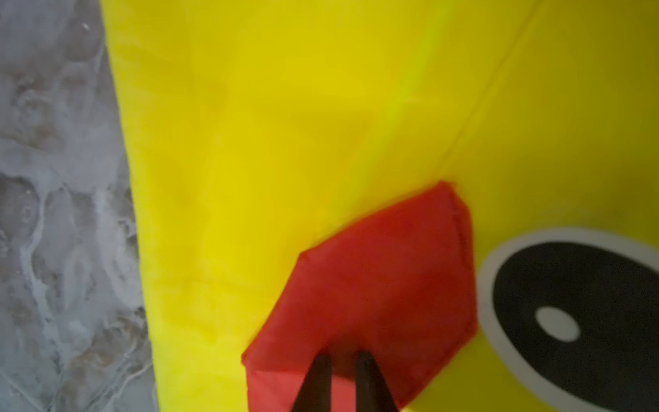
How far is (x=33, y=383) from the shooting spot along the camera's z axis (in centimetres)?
16.3

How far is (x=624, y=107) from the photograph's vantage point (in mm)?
61

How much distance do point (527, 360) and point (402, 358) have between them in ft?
0.126

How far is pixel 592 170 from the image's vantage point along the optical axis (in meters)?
0.065

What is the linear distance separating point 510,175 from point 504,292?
3.3 centimetres

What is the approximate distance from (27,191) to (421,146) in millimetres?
164

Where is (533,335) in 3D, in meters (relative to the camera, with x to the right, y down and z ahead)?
(0.062, 0.037, 0.077)

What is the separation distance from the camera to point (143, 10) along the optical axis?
0.089m

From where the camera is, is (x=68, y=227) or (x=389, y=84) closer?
(x=389, y=84)

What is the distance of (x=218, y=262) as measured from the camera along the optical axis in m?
0.108

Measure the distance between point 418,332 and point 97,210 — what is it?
0.438 feet

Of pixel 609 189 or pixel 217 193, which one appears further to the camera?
pixel 217 193

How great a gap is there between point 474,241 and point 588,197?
0.029 metres

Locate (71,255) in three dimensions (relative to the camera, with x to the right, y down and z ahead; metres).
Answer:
(-0.116, 0.021, 0.127)

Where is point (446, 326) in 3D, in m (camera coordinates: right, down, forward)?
(0.037, 0.035, 0.081)

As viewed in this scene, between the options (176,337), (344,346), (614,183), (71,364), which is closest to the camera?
(614,183)

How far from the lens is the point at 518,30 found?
0.209 feet

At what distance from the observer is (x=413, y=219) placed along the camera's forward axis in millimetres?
79

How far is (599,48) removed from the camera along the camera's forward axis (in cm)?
6.0

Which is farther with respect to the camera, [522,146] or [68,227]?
[68,227]

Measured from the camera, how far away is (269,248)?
0.323 ft

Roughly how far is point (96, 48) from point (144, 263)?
75 millimetres

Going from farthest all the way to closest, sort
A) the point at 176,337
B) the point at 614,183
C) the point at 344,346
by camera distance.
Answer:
the point at 176,337 > the point at 344,346 > the point at 614,183
